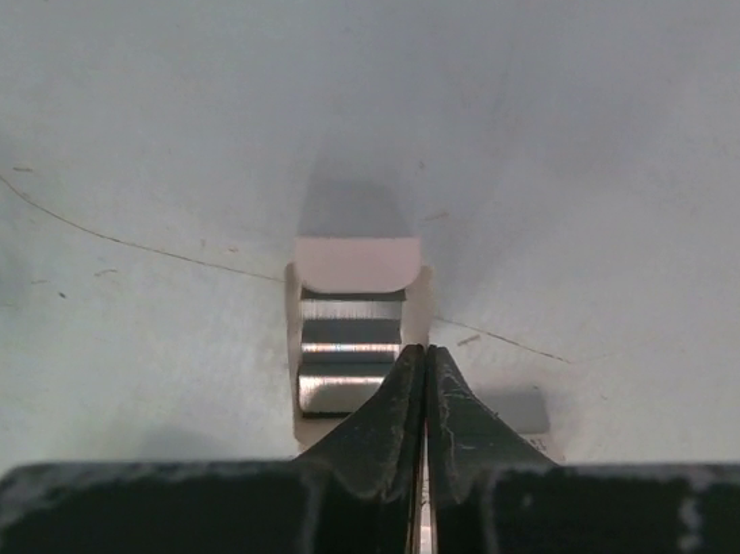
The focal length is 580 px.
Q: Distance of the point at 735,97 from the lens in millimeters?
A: 128 millimetres
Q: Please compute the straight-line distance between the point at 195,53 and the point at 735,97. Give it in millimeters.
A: 122 millimetres
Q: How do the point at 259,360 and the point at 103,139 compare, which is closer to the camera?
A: The point at 103,139
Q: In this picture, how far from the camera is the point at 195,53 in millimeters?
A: 127 millimetres
